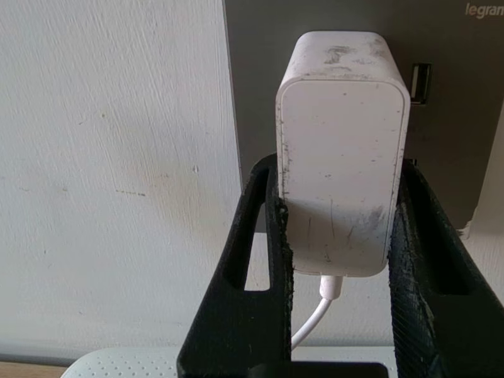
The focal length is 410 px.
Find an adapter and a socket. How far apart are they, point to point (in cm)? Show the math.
Adapter: pixel (341, 156), depth ~ 10.1 cm
Socket: pixel (462, 111), depth ~ 13.8 cm
Offset across the image ~ 4.8 cm
Depth offset = 13.8 - 10.1 = 3.7 cm
Straight-line distance = sqrt(offset across the image**2 + depth offset**2) = sqrt(4.8**2 + 3.7**2) = 6.1 cm
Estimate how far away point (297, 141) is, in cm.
10.1
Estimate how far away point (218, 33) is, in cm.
14.3
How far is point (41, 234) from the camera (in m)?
0.20
